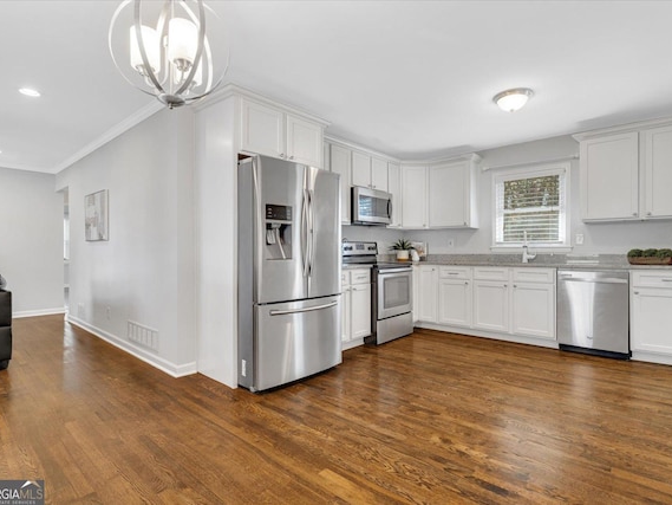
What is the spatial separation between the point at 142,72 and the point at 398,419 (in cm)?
237

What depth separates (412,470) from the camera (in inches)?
73.0

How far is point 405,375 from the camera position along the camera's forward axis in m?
3.29

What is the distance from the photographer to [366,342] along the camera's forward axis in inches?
176

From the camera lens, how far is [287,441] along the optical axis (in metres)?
2.16

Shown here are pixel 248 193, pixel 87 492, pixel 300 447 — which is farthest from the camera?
pixel 248 193

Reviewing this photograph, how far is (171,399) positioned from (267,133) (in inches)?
89.5

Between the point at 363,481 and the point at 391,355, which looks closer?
the point at 363,481

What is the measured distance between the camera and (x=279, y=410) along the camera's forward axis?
2589mm

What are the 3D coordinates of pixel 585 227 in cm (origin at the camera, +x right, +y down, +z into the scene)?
(295, -29, 429)

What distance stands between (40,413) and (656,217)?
18.3 ft

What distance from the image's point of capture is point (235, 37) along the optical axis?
2385 millimetres

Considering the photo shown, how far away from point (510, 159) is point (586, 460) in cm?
387

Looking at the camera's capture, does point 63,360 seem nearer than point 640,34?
No

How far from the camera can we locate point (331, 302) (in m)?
3.42

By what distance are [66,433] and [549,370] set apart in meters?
3.77

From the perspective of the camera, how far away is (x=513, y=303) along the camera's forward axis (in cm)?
437

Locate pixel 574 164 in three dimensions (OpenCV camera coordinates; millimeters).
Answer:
(2863, -1047, 4359)

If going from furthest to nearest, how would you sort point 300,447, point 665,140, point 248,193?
point 665,140 > point 248,193 > point 300,447

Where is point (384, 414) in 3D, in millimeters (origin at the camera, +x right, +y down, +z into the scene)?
(329, 1095, 2497)

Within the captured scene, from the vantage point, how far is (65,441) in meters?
2.20

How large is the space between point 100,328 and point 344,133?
388cm
